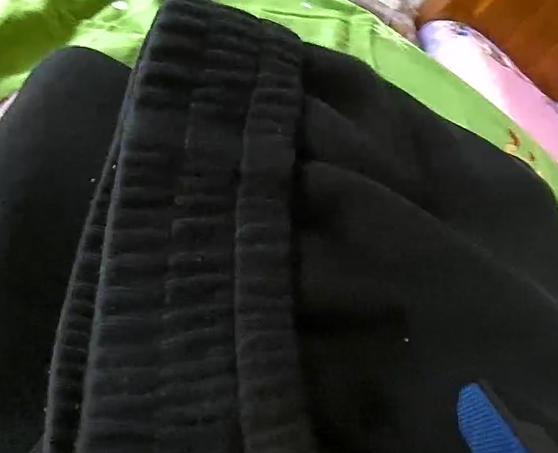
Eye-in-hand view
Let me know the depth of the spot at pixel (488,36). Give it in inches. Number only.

49.0

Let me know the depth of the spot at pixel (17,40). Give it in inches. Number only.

6.6

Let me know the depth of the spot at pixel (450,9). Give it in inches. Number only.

47.9

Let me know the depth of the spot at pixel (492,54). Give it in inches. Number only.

42.7

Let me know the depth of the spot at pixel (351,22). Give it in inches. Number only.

15.1

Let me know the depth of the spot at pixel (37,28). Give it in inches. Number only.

7.0

